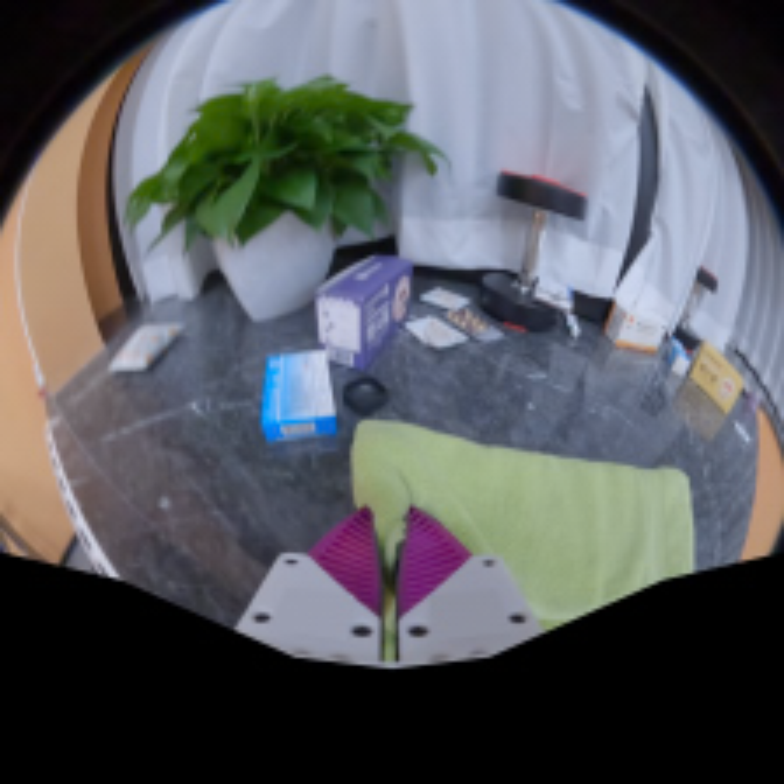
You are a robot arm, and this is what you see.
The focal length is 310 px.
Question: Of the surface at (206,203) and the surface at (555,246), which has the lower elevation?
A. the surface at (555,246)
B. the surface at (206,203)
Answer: A. the surface at (555,246)

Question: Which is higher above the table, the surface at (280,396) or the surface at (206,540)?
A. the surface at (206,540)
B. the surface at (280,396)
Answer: B. the surface at (280,396)

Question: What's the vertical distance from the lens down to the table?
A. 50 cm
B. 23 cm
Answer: B. 23 cm

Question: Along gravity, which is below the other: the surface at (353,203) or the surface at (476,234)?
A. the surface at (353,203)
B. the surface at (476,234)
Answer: B. the surface at (476,234)

